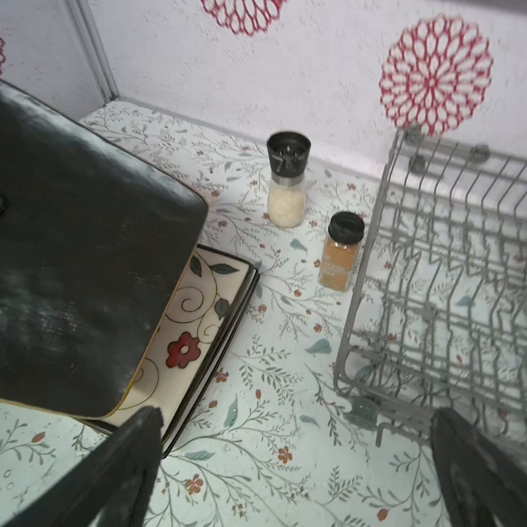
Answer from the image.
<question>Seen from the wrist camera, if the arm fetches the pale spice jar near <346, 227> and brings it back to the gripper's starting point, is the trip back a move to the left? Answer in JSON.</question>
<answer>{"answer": "yes"}</answer>
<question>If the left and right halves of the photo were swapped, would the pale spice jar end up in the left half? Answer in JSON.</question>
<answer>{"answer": "yes"}</answer>
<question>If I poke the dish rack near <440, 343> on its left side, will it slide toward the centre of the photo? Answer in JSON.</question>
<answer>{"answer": "no"}</answer>
